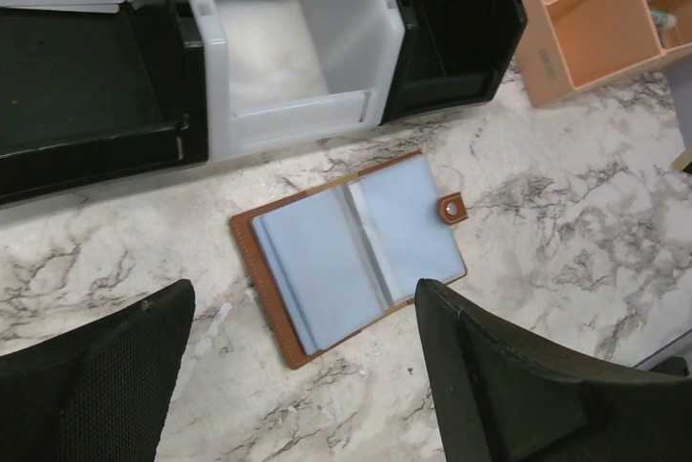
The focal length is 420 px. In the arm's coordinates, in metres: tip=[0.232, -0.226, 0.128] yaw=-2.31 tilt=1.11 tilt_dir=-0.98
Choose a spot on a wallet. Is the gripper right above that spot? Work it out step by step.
Wallet: pixel (342, 244)
Going straight down, the gripper lands at: (225, 298)
Gap right in the picture ≈ 0.075 m
Gap up in the picture ≈ 0.035 m
Picture right, in the arm's axes = (cos(yaw), sin(yaw)) = (cos(-2.31), sin(-2.31)) = (-0.674, -0.739)
Picture up, in the arm's axes = (-sin(yaw), cos(yaw)) = (0.739, -0.674)
Move = gap right × picture right + gap up × picture up = 0.075 × (-0.674, -0.739) + 0.035 × (0.739, -0.674) = (-0.025, -0.079) m
Goal = tip + move = (0.232, -0.226) + (-0.025, -0.079) = (0.207, -0.305) m
Length of the move = √((-0.025)² + (-0.079)²) = 0.083 m
Lined up (within 0.02 m)? 0.083 ≥ 0.02, so no
